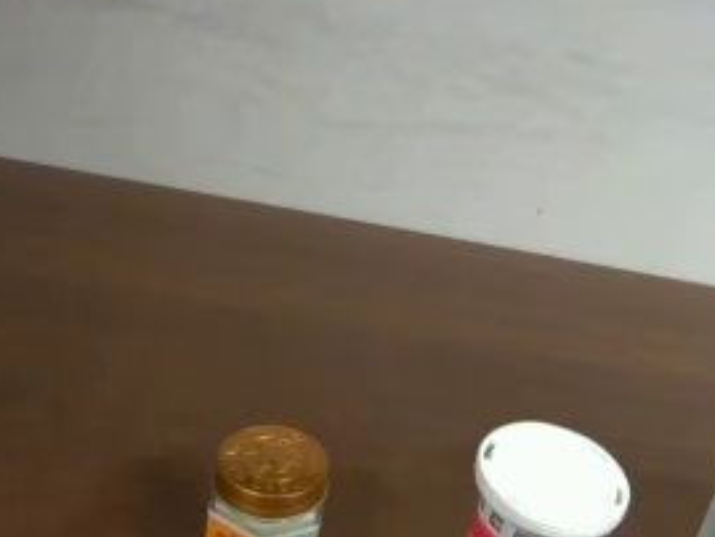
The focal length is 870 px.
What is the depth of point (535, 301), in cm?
58.2
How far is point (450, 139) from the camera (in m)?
0.603
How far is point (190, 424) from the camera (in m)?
0.392
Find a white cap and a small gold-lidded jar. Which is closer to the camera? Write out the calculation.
White cap: at (548, 479), depth ≈ 18.1 cm
Small gold-lidded jar: at (272, 458), depth ≈ 30.0 cm
Depths: 18.1 < 30.0
Answer: white cap
